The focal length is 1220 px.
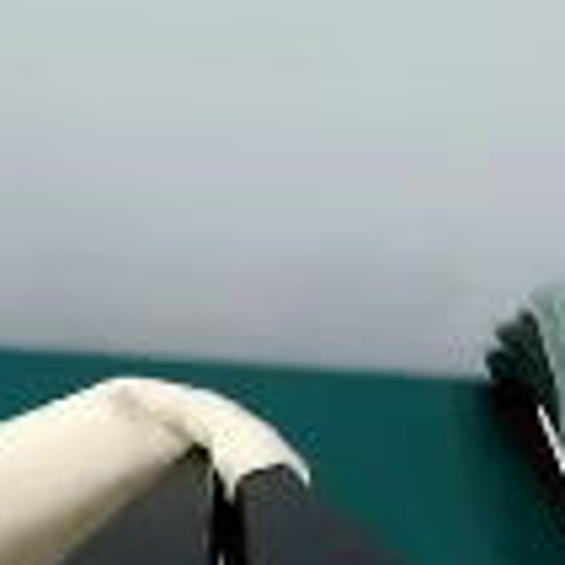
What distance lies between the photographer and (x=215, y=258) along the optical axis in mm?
916

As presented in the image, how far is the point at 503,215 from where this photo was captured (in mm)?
933

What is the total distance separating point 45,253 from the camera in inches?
35.04

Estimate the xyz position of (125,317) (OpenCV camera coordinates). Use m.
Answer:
(-0.121, 0.027, 0.932)

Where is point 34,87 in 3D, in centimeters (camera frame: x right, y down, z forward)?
(-16.8, -13.3, 81.8)

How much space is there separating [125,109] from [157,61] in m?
0.041

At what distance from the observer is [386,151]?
88.7 centimetres

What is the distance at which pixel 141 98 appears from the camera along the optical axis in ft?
2.736

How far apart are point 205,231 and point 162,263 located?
0.135 feet

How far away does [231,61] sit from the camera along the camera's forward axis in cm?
82.9

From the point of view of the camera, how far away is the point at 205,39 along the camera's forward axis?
81.7cm

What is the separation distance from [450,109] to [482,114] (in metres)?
0.024

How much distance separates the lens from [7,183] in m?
0.854

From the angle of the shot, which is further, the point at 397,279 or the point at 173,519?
the point at 397,279

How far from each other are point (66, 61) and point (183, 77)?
81 millimetres

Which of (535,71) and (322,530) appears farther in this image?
(535,71)

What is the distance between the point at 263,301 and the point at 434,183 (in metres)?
0.156

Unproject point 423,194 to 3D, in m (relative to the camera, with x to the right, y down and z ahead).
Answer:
(0.103, -0.065, 0.912)

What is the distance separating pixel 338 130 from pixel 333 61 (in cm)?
5.3

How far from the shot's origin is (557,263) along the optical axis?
96.6cm

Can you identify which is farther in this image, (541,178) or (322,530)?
(541,178)
